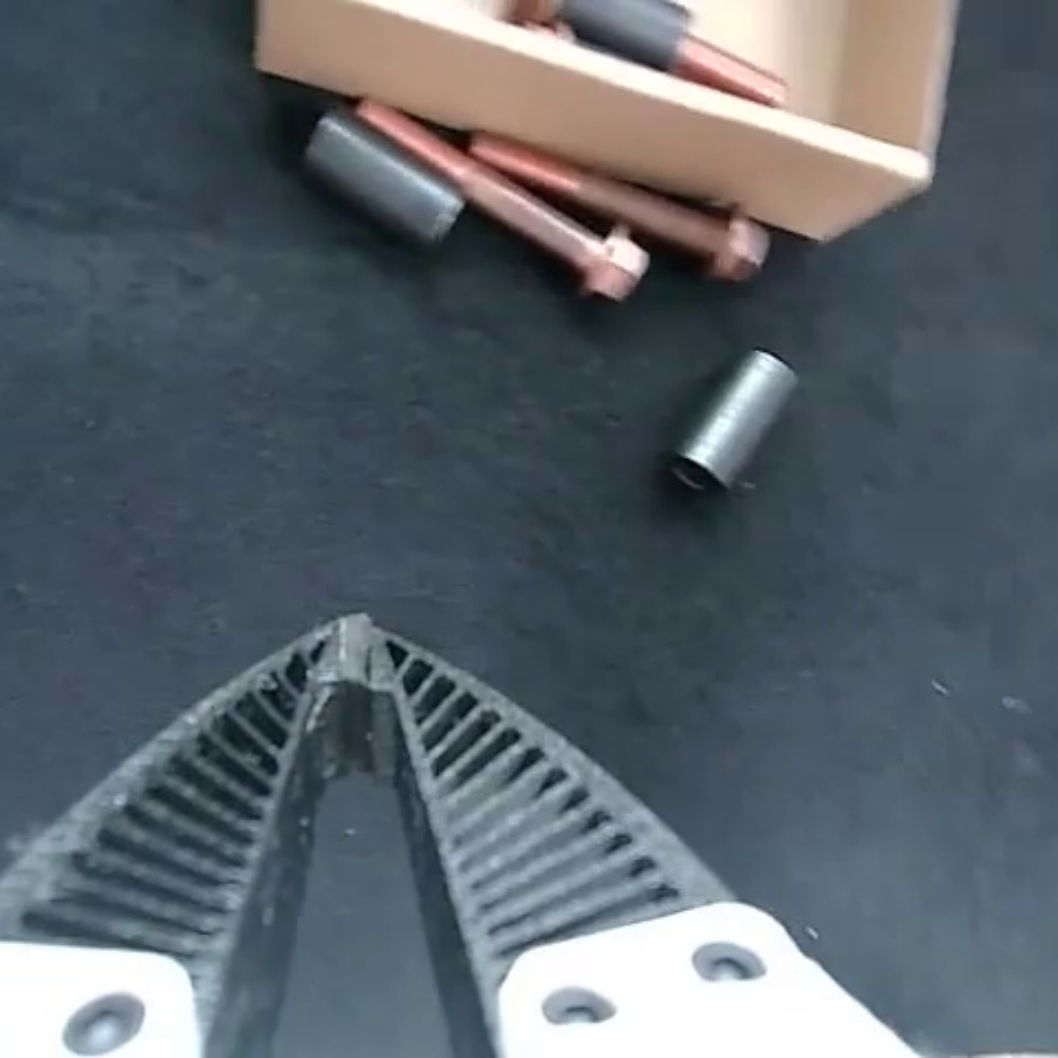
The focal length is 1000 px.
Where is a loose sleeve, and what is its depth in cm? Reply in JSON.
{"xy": [735, 419], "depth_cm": 24.0}
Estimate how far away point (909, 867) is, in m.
0.25
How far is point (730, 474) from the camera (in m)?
0.24
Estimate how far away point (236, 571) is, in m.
0.21
